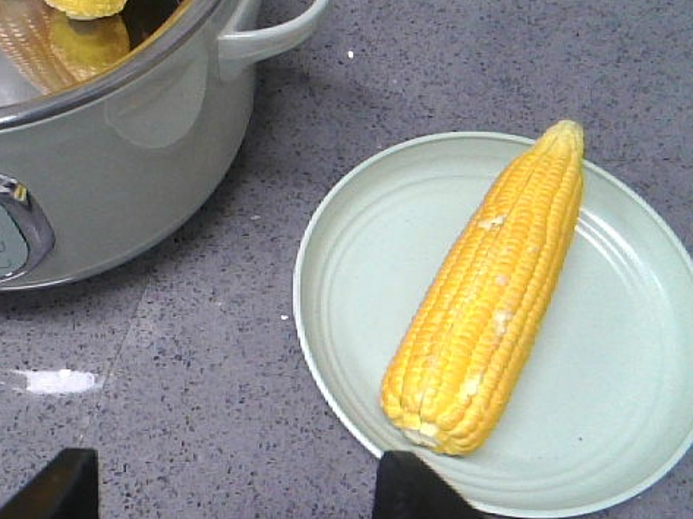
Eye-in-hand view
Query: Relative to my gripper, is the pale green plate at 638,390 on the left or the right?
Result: Right
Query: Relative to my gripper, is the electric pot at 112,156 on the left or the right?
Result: Left
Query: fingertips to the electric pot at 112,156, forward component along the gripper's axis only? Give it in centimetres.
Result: 18.7 centimetres
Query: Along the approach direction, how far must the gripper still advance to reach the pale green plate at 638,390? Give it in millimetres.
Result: 207 millimetres
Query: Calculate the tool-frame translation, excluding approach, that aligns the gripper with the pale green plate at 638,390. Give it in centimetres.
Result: Right 18.8 centimetres, down 8.4 centimetres
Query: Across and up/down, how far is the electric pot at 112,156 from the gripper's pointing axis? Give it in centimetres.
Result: Left 4.9 centimetres, up 2.9 centimetres
